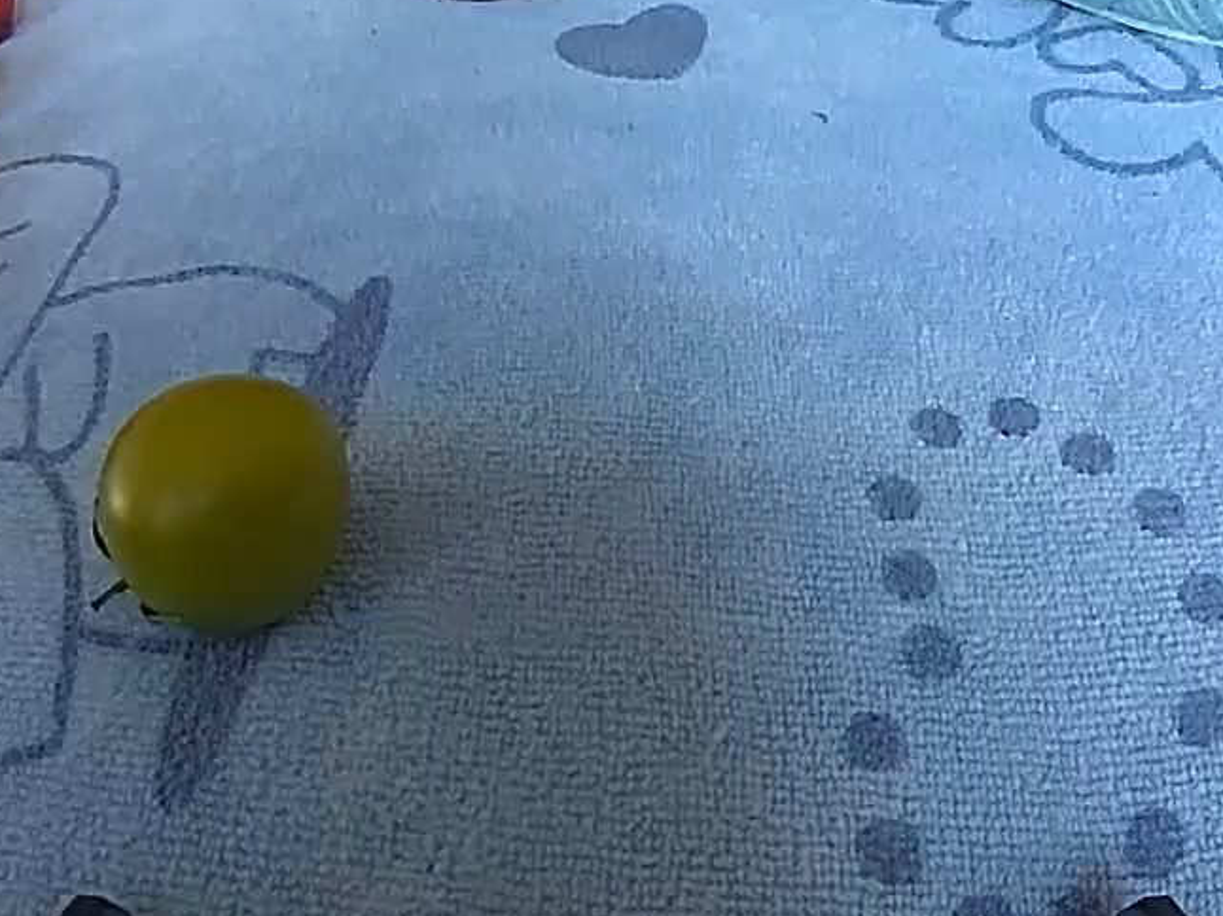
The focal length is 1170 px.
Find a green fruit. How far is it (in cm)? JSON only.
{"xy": [228, 474], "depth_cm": 11.9}
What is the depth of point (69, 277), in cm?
17.7
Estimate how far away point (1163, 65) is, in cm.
21.2
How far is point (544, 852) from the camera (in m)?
0.117
